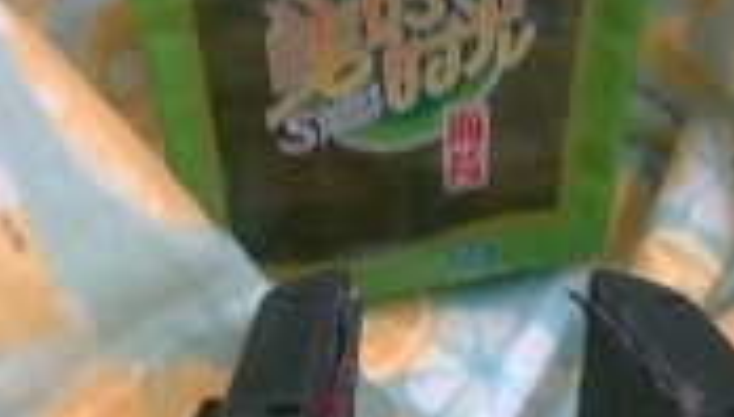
Estimate depth: the green snack packet at 398,23.
7.3 in
Hey, which is nearer the camera, the point at 48,271 or the point at 516,191?
the point at 48,271
Give the depth of the point at 348,23 relative to the camera.
7.2 in
What's the depth of the point at 423,271 in this frame?
8.9 in
